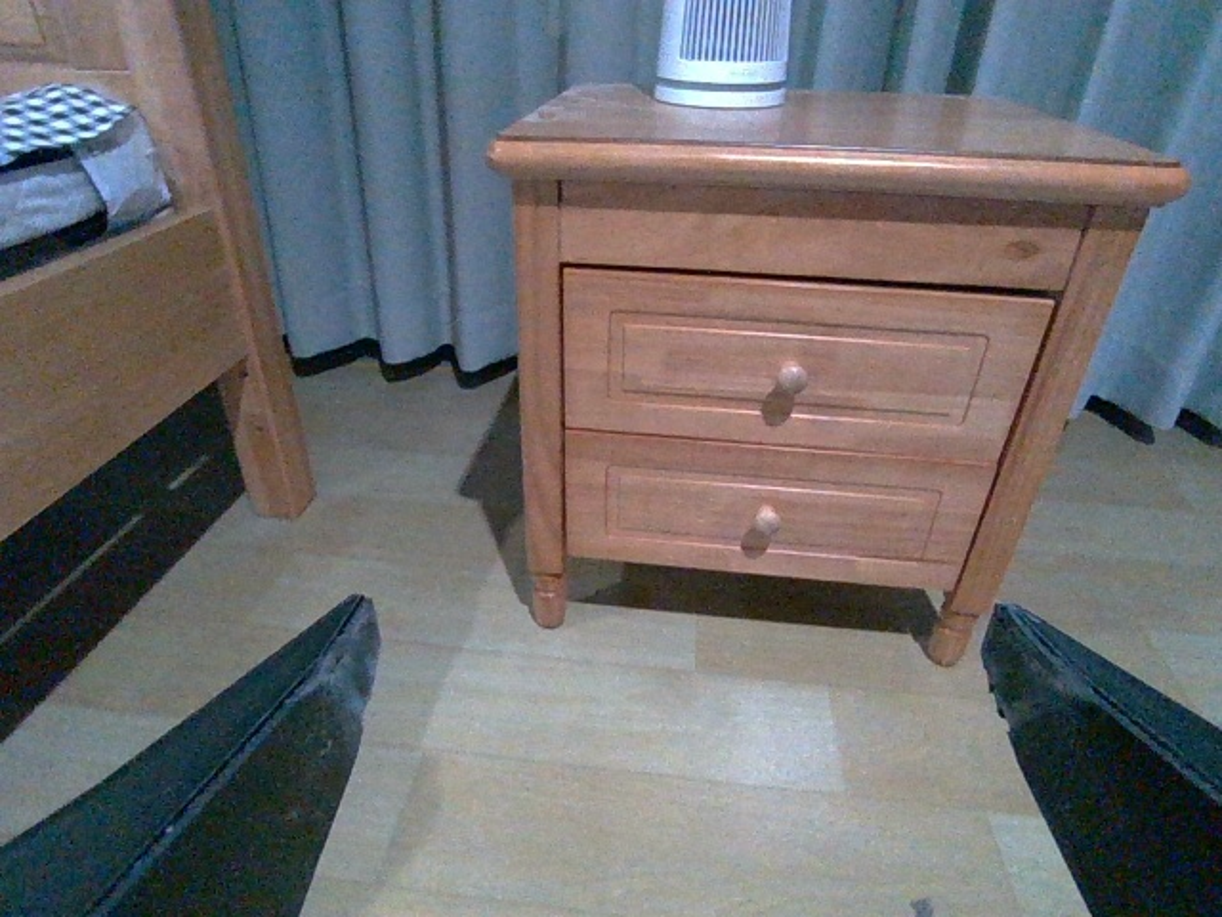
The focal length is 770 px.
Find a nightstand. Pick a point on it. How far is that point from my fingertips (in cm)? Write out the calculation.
Where the fingertips would meet: at (677, 630), depth ≈ 10.2 cm
Nightstand: at (812, 316), depth ≈ 55.4 cm
Ahead = object depth - fingertip depth = 55.4 - 10.2 = 45.2 cm
Right of the fingertips ≈ 13.8 cm
Down from the fingertips ≈ -13.3 cm
Straight-line distance = √(ahead² + right² + down²) = √(45.2² + 13.8² + (-13.3)²) = 49.1 cm
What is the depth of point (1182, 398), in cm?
108.9
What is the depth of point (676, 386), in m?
0.596
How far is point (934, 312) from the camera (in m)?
0.542
